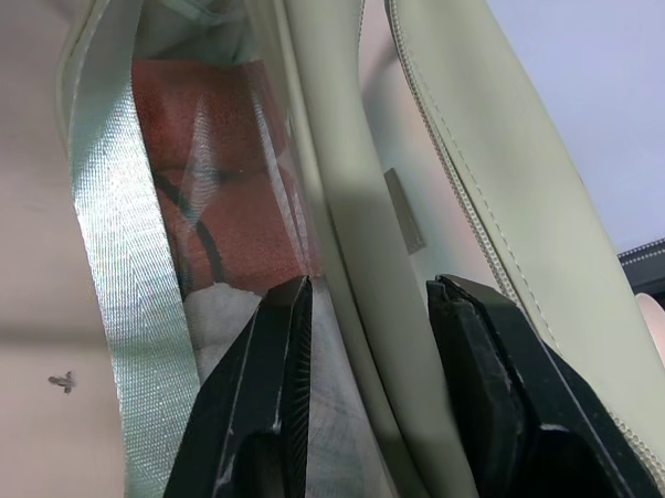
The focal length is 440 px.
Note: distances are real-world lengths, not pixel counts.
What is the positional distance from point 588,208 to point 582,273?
1.8cm

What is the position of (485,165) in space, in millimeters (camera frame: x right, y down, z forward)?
(41, -22, 116)

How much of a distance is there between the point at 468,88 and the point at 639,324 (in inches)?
2.90

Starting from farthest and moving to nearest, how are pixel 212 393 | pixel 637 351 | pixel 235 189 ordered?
1. pixel 235 189
2. pixel 637 351
3. pixel 212 393

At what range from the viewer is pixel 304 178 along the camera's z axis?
0.281 ft

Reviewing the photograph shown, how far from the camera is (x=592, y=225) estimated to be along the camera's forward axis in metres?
0.10

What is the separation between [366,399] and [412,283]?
0.077 ft

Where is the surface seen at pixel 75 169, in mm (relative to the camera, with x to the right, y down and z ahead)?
(-67, -21, 111)

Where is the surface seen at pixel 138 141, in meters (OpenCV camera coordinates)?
(-0.052, -0.029, 0.116)

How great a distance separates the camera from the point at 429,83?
0.400 feet

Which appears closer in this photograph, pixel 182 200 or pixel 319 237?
pixel 319 237

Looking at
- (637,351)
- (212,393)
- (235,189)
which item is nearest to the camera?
(212,393)

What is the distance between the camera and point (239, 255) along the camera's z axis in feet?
0.40

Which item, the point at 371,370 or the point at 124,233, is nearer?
the point at 371,370

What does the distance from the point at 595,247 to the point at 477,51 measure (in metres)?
0.07

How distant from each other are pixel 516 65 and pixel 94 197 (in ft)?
0.40

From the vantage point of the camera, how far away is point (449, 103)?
121mm

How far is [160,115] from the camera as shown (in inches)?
5.07

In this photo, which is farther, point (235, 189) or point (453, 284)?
point (235, 189)

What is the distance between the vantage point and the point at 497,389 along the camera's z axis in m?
0.06

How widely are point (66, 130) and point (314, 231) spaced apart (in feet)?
0.24

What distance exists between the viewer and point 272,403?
62 mm

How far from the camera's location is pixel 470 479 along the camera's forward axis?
6.8cm
